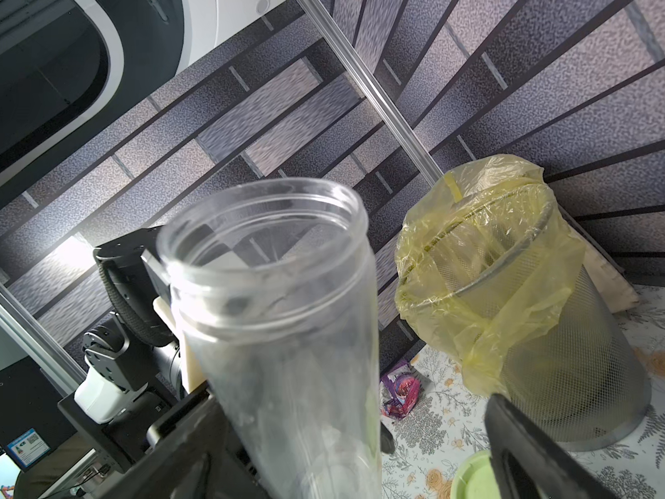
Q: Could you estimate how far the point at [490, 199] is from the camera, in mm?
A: About 435 mm.
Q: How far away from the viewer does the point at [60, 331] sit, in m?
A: About 0.695 m.
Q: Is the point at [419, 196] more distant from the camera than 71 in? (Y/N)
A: N.
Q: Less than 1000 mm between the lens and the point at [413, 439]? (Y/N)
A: Y.
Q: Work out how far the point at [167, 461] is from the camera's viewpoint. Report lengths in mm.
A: About 74 mm.
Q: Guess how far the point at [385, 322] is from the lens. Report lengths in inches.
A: About 31.4 in.
